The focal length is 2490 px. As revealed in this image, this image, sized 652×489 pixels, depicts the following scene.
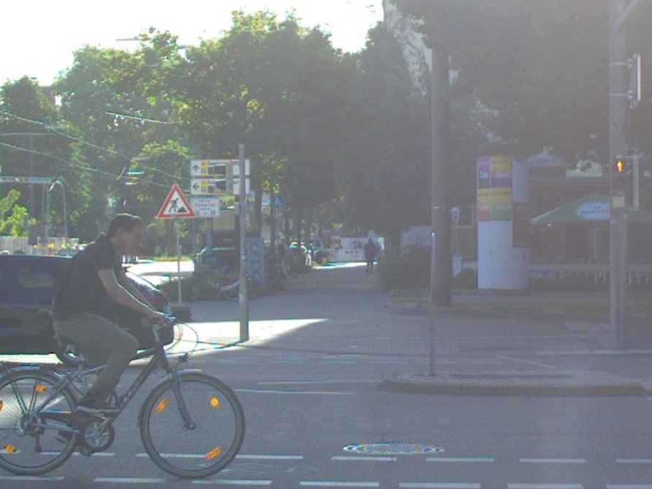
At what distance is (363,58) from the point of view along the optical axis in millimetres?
79689

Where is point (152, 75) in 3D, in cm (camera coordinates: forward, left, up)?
(7935, 551, 534)

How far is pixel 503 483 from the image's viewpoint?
54.6 feet

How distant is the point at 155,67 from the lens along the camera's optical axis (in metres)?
78.9

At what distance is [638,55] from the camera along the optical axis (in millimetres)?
40489

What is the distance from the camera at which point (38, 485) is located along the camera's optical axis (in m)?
16.1

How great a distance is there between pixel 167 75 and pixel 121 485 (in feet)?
207

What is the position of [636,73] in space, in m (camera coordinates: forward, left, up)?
(40.44, -5.05, 2.77)

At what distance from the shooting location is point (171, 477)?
653 inches

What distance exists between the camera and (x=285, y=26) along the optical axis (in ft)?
249

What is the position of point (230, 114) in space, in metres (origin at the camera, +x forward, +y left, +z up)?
(79.43, 3.02, 4.10)

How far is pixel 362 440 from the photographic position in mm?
19740

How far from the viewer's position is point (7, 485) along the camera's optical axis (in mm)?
16429

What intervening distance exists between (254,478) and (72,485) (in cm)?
130
